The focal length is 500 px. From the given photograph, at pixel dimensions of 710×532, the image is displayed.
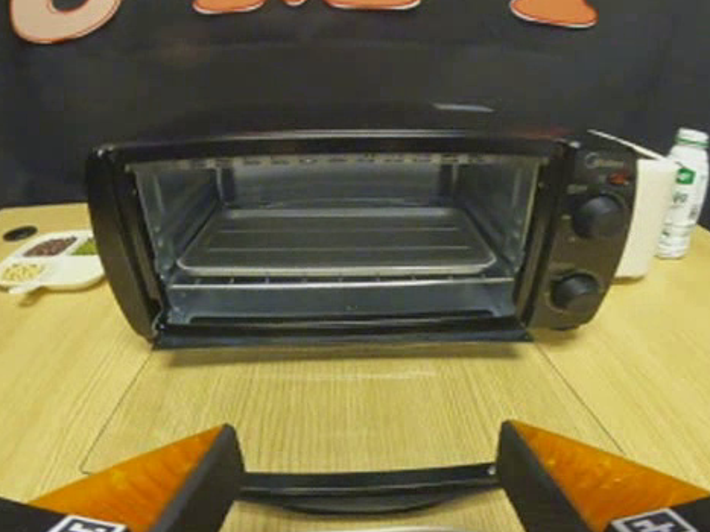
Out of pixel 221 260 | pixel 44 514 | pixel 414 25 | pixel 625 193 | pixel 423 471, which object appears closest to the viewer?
pixel 44 514

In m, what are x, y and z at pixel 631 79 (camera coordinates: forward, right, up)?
(0.769, 0.519, 0.404)

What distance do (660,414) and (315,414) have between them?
24.9 cm

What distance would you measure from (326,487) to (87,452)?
0.537 feet

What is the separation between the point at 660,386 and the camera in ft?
1.062

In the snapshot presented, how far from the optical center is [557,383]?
0.340 m

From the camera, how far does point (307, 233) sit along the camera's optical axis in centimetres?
43.0

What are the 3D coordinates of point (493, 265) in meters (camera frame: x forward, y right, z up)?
(0.370, 0.106, 0.001)

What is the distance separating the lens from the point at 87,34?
0.729m

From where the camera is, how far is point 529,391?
333 mm

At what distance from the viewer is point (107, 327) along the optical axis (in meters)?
0.412

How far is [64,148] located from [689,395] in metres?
1.069

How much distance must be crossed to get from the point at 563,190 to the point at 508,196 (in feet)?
0.196

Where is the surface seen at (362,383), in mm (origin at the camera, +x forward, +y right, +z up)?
(350, 5, -98)

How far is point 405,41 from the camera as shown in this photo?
0.758 metres

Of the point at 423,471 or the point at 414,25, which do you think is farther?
the point at 414,25

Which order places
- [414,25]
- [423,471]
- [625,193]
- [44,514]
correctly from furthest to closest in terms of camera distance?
[414,25] → [625,193] → [423,471] → [44,514]

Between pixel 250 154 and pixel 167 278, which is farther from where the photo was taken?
pixel 167 278

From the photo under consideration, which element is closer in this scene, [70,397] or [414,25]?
[70,397]

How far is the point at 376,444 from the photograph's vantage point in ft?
0.954

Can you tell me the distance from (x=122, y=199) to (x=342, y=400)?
0.216 meters

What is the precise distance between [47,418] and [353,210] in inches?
13.59

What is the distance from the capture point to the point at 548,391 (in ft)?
1.093
